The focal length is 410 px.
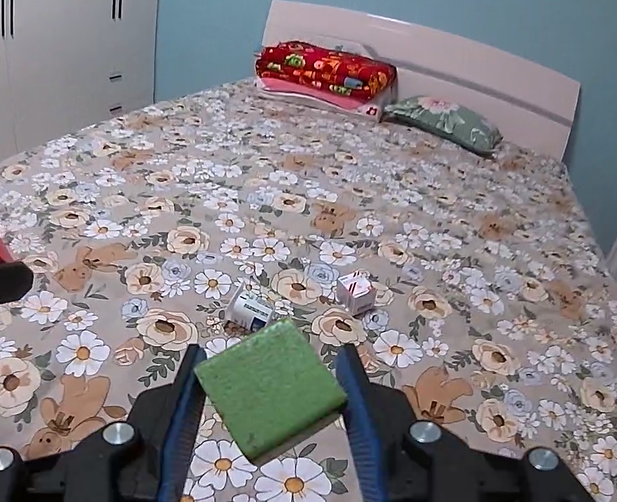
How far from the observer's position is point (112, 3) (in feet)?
6.43

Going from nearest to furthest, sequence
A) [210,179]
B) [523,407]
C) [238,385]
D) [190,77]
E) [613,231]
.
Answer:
[238,385] < [523,407] < [210,179] < [613,231] < [190,77]

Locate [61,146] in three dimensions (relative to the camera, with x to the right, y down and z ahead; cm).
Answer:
(-76.0, -33.4, 106.5)

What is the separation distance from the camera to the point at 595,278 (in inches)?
36.69

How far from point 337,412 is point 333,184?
1052mm

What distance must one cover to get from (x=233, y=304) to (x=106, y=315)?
200 millimetres

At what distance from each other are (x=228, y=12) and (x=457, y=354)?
241.3 centimetres

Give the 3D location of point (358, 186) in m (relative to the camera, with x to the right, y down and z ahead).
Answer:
(0.141, -0.182, 1.136)

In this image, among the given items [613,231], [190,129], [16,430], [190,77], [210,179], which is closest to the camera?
[16,430]

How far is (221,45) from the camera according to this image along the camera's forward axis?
2.33m

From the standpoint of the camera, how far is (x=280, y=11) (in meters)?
2.08

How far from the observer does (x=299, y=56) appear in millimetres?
1744

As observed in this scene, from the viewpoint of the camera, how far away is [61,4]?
1631 mm

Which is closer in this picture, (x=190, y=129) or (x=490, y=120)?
(x=190, y=129)

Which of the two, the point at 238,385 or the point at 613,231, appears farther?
the point at 613,231

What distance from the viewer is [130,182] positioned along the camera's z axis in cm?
94.1

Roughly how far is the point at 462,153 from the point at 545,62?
82.3 cm

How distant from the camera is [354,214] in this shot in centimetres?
97.3

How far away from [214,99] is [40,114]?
3.596 feet

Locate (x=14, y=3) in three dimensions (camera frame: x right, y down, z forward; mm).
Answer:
(-1431, -1272, 1354)

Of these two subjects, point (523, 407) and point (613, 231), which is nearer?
point (523, 407)

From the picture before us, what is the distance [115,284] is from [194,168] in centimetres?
53.0

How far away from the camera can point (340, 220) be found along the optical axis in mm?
944
